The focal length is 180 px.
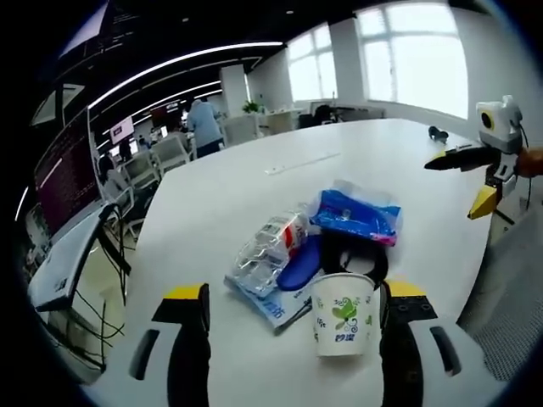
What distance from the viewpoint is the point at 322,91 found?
10.358 feet

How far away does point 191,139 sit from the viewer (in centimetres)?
232.8

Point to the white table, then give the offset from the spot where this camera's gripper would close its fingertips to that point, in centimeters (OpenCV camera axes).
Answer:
[246,181], offset (-13.1, -13.4, 42.0)

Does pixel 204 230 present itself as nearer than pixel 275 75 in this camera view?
Yes

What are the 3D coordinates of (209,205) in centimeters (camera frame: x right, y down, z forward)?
(-21.5, -0.9, 45.5)

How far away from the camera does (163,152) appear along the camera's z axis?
6.315ft

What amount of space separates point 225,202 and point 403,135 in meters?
1.05

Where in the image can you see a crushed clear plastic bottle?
[267, 247]

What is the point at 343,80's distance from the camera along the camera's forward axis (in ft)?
8.26

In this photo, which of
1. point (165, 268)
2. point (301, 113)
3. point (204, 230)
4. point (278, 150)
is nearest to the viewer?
point (165, 268)

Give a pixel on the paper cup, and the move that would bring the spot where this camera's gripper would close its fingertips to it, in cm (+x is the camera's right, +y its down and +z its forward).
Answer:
[343, 313], offset (5.1, 4.4, 1.3)

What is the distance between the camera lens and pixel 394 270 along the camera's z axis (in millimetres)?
222

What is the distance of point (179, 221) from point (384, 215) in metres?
0.47

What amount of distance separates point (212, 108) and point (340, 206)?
2720 millimetres

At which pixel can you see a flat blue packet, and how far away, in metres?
(271,297), 0.216 metres

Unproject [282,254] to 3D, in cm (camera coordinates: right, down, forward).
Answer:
(-0.9, 6.0, 22.9)

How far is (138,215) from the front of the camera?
5.610 ft

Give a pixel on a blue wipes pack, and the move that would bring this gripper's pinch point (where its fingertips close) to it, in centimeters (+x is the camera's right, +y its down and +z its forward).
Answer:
(356, 214), offset (10.8, -4.2, 14.3)

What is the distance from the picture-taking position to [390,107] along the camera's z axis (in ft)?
6.68

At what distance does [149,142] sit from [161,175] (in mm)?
1139

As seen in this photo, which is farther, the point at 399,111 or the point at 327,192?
the point at 399,111

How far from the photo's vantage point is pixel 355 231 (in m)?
0.24
